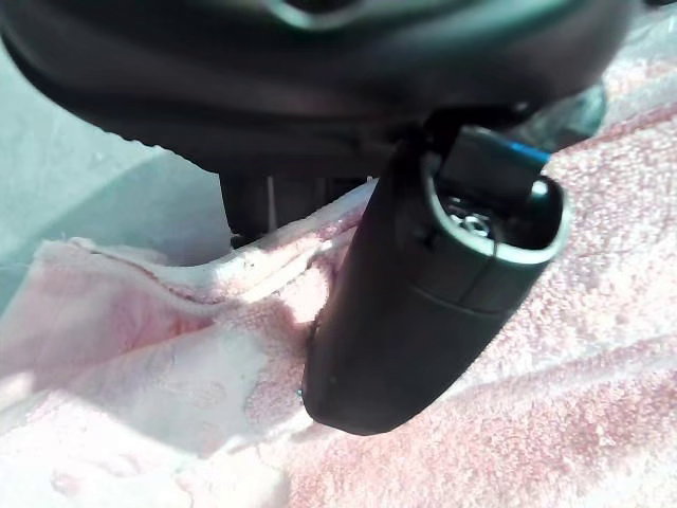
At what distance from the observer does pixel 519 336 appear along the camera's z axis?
0.332ft

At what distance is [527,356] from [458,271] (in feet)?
0.224

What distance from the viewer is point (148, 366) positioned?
107mm

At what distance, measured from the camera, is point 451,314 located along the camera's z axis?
62 millimetres

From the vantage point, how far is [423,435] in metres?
0.121

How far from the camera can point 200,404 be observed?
10.7 centimetres

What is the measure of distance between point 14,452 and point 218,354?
8.5 centimetres

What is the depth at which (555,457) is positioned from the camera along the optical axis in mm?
113

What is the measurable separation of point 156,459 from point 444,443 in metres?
0.107

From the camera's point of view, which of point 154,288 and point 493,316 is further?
point 154,288

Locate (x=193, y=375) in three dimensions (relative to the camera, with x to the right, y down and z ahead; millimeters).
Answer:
(-48, 36, 104)

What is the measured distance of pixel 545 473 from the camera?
4.50 inches

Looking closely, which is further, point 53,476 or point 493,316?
point 53,476

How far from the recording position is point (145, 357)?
10.8cm

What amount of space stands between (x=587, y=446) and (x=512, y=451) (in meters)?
0.025

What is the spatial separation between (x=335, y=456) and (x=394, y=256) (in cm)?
10.0

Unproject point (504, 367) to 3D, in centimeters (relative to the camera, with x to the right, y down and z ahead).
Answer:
(5.5, 3.4, 10.7)

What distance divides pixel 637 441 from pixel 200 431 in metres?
0.149

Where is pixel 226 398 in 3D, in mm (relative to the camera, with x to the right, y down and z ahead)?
(-38, 44, 106)

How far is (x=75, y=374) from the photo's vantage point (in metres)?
0.118

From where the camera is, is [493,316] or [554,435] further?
[554,435]
